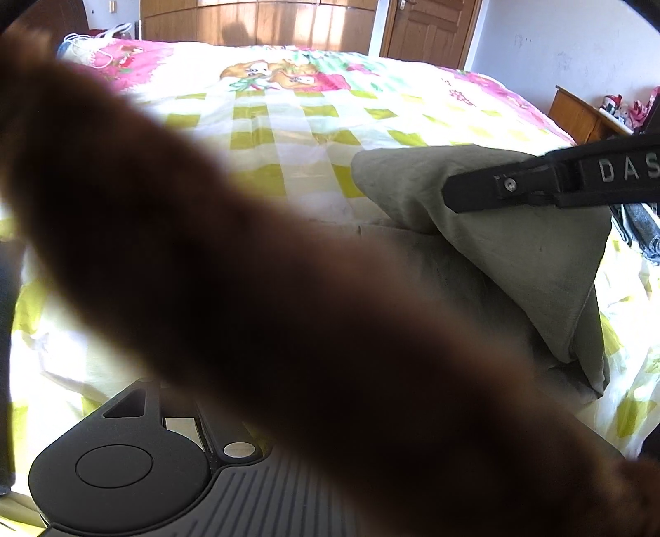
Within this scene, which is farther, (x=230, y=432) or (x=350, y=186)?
(x=350, y=186)

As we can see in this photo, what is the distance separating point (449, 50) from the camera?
2.28 m

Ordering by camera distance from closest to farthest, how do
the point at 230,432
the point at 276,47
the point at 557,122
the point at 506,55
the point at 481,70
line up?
the point at 230,432, the point at 276,47, the point at 557,122, the point at 506,55, the point at 481,70

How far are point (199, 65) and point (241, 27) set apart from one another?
4.821ft

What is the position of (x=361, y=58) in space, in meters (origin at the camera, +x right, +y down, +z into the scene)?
(0.104, -0.803, 0.876)

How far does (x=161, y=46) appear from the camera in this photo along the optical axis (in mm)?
766

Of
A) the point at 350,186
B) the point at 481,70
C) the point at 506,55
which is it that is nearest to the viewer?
the point at 350,186

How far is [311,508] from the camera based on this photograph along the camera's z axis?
4.6 centimetres

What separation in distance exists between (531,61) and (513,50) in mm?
287

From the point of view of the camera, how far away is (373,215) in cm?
26.5

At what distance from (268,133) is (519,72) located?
2782mm

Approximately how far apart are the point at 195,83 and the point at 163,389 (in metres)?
0.71

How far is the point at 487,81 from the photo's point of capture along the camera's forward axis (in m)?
1.07

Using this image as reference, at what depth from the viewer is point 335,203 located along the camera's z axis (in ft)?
0.89

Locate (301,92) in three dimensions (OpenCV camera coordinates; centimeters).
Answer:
(-5.7, -36.9, 50.9)

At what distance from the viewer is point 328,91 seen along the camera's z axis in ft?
1.72

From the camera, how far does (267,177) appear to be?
28.6 cm

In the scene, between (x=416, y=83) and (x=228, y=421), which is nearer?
(x=228, y=421)

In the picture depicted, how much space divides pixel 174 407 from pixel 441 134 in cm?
51.6

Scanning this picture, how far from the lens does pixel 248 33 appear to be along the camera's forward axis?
1569 millimetres

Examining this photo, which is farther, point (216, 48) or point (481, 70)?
point (481, 70)

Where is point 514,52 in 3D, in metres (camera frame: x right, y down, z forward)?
(1.621, -2.065, 1.786)

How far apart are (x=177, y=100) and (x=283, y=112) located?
0.703 ft
